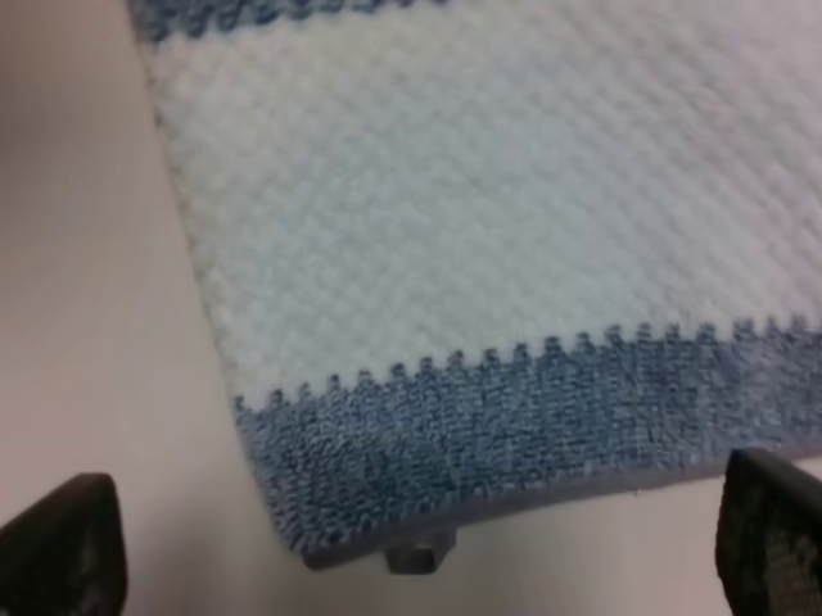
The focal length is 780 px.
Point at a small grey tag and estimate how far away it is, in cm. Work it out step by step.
Position in the image: (419, 555)
Opposite edges: (389, 566), (453, 547)
Span in the image = sqrt((453 - 389)**2 + (566 - 547)**2) = 67 px
True span ~ 2.0 cm
Distance from the camera = focal length * true span / span in the image = 780 * 2.0 / 67 = 23.3 cm
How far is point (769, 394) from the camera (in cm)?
20.3
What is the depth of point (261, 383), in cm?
19.6
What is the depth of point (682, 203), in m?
0.188
